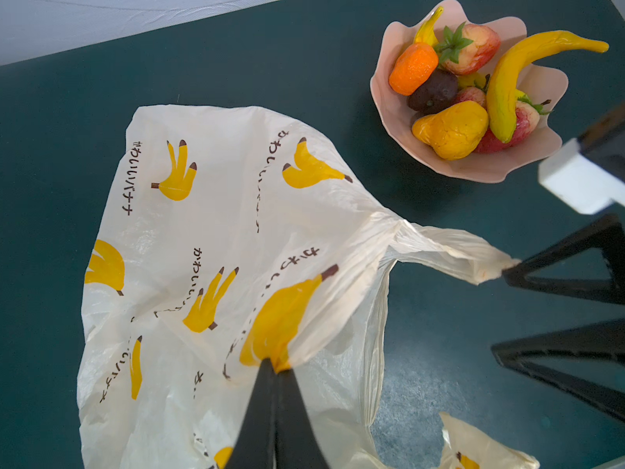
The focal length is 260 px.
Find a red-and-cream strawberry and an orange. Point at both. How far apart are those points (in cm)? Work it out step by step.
Red-and-cream strawberry: at (469, 46), depth ~ 33.7 cm
Orange: at (416, 62), depth ~ 34.2 cm
Difference across the image ~ 6.7 cm
Depth difference = 34.2 - 33.7 = 0.5 cm
Total distance = sqrt(difference across the image**2 + depth difference**2) = sqrt(6.7**2 + 0.5**2) = 6.7 cm
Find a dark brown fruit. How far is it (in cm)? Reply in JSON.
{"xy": [432, 96], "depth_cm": 35.3}
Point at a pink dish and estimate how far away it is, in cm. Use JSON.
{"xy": [544, 82], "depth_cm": 35.0}
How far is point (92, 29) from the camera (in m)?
0.39
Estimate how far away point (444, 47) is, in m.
0.35
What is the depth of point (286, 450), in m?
0.06
